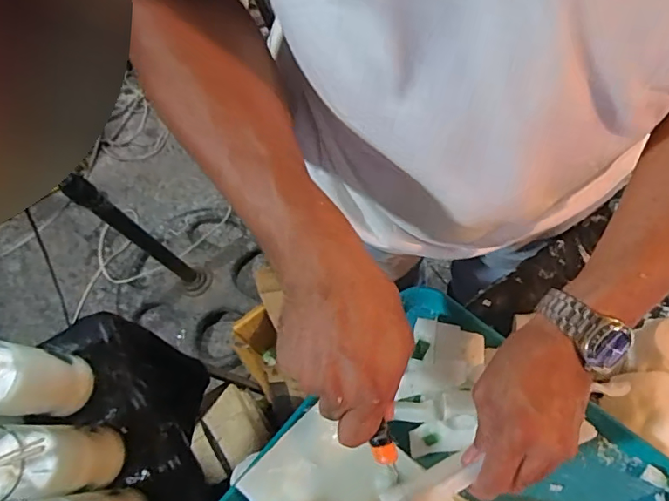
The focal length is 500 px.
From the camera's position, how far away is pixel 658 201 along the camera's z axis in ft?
1.07

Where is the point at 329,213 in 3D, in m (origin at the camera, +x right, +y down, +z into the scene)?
(-0.002, -0.024, 0.332)

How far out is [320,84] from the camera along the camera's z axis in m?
0.37

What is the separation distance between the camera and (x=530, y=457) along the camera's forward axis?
0.31 meters

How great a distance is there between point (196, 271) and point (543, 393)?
4.034 ft

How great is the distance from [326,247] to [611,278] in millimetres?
200

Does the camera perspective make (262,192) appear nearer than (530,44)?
No

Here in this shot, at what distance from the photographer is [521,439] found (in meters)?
0.30

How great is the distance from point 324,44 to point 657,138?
0.803 ft

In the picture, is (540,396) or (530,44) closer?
(530,44)

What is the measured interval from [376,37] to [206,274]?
1.22 m

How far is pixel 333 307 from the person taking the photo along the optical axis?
320 mm

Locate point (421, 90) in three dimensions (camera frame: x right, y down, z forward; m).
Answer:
(0.053, -0.093, 0.296)

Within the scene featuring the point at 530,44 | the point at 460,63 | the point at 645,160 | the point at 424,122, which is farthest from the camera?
the point at 645,160

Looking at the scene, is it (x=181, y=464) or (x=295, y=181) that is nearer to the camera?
(x=295, y=181)

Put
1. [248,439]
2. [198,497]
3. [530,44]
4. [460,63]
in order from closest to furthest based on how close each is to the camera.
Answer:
[530,44] → [460,63] → [198,497] → [248,439]

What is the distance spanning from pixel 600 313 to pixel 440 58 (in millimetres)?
204

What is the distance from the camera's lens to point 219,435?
0.93 metres

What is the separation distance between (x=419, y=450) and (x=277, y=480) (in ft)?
0.42

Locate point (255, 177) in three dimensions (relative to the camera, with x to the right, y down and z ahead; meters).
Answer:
(-0.049, -0.047, 0.343)

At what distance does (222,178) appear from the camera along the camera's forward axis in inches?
13.88

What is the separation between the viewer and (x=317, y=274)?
0.33 metres

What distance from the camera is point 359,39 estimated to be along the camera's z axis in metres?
0.30
